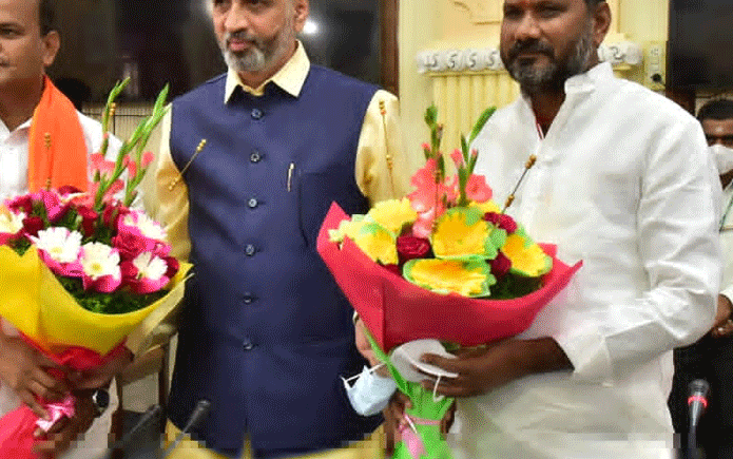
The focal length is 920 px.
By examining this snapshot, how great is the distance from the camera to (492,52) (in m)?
4.03

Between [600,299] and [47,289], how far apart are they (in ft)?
2.81

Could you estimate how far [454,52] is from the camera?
409cm

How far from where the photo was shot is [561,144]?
1562mm

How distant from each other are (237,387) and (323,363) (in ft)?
0.53

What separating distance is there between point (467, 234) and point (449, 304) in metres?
0.10

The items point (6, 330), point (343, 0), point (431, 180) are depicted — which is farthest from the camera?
point (343, 0)

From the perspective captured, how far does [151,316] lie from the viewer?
1509mm

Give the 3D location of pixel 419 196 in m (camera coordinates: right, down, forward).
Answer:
(0.07, -0.05, 1.32)

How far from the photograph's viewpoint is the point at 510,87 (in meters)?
4.07

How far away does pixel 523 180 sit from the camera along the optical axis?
159 centimetres

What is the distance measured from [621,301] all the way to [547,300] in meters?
0.21

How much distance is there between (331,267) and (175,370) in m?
0.54

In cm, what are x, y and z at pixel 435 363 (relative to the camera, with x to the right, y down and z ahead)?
(10, 20, 136)

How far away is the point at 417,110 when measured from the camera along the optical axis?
4.32 meters

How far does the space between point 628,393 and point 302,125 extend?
0.74 meters

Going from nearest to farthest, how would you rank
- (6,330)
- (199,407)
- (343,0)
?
(199,407), (6,330), (343,0)

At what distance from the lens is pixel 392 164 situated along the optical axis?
5.67 ft

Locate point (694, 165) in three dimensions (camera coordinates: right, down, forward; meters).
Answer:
(0.51, -0.10, 1.46)

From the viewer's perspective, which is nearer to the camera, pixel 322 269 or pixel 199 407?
pixel 199 407

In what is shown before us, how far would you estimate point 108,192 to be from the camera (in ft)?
4.76

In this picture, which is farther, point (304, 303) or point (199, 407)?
point (304, 303)

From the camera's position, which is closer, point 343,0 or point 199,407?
point 199,407
